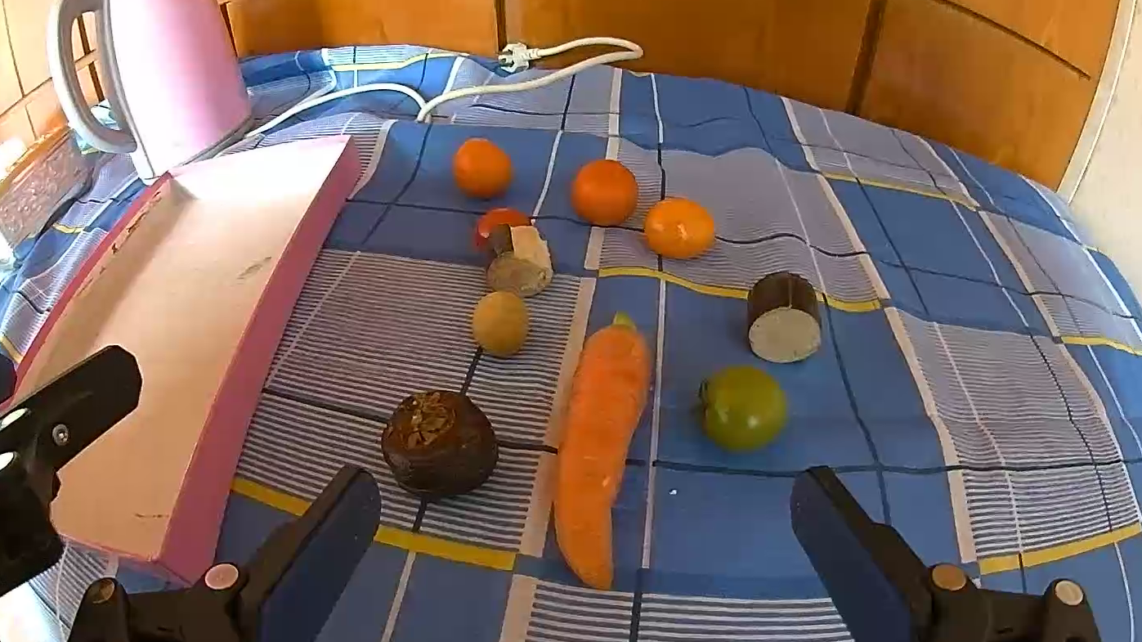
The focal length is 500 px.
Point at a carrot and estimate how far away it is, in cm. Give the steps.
Pixel: (597, 445)
Opposite edges: (558, 443), (626, 457)
Apparent span = √((626 − 558)² + (457 − 443)²) = 69 px
Real span ≈ 2.4 cm
Depth = focal length × real span / apparent span = 500 × 2.4 / 69 = 17.4 cm
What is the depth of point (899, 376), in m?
0.213
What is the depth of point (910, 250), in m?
0.292
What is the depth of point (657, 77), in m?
0.460
